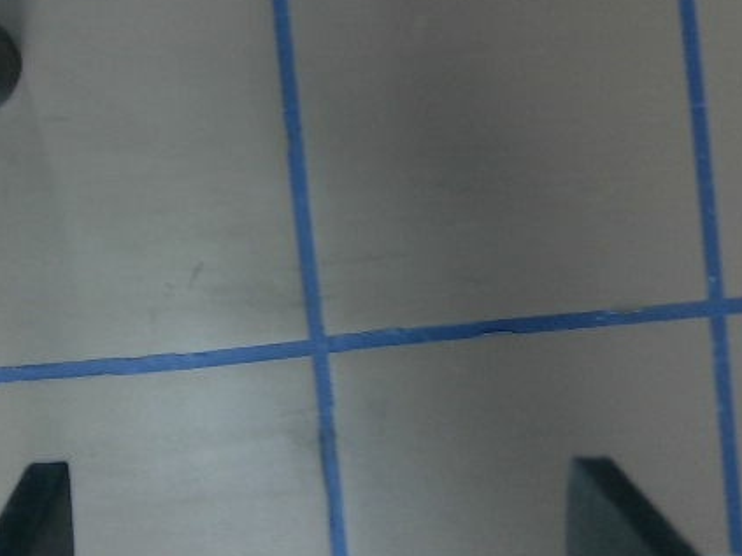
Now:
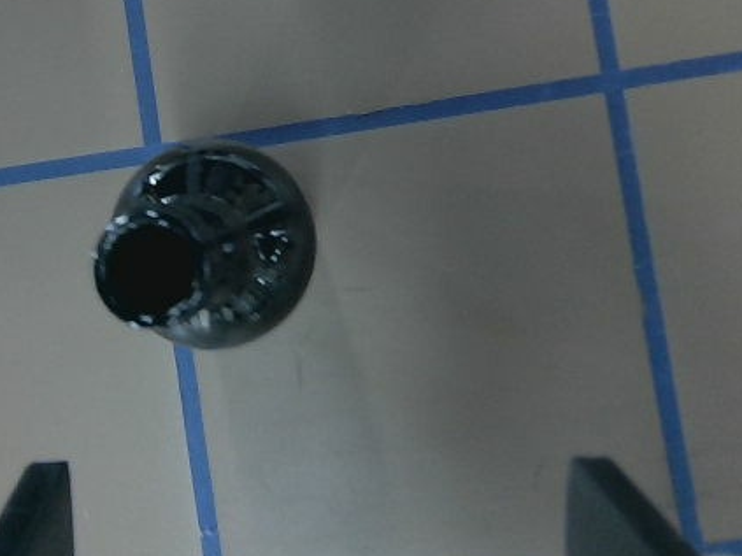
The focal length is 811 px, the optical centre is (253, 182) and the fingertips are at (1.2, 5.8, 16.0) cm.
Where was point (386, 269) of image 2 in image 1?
[81, 103]
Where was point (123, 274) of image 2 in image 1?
out of view
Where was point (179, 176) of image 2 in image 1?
out of view
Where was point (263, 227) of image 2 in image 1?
out of view
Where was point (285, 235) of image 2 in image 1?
out of view
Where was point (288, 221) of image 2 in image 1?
out of view
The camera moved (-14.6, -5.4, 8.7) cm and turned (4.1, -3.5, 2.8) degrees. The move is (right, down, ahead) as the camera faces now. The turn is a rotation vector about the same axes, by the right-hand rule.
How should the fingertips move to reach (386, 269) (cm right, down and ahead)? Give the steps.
Match in image 1: (81, 103)
Lens distortion: small
Corrected for the turn = (81, 103) rotated by (-4.1, 3.5, -2.8) degrees = (131, 169)
Parallax in x = 131 - 386 = -255 px
Pixels from centre = 131 - 253 = -122 px
Depth = (focal length * move right - pixels from centre * move ahead) / parallax = (811 * (-14.6) - (-122) * 8.7) / (-255) = (-11840.6 - (-1061.4)) / (-255) = -10779.2 / (-255) = 42.3 cm
Right of the camera = (x - centre x) * depth / focal length = (386 - 253) * 42.3 / 811 = 6.9 cm
Down from the camera = (y - centre y) * depth / focal length = (269 - 182) * 42.3 / 811 = 4.5 cm
From the fingertips = (right, down, depth) - fingertips = (6.9, 4.5, 42.3) - (1.2, 5.8, 16.0) = (5.7, -1.3, 26.3) cm
If I closed now, would that point be between the fingertips? no
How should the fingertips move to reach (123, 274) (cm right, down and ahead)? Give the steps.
Match in image 1: out of view, so can't triangulate
Estimated depth: about 18.4 cm
Right of the camera = (x - centre x) * depth / focal length = (123 - 253) * 18.4 / 811 = -2.9 cm
Down from the camera = (y - centre y) * depth / focal length = (274 - 182) * 18.4 / 811 = 2.1 cm
From the fingertips = (right, down, depth) - fingertips = (-2.9, 2.1, 18.4) - (1.2, 5.8, 16.0) = (-4.1, -3.7, 2.4) cm
If I closed now, would that point be between the fingertips? no
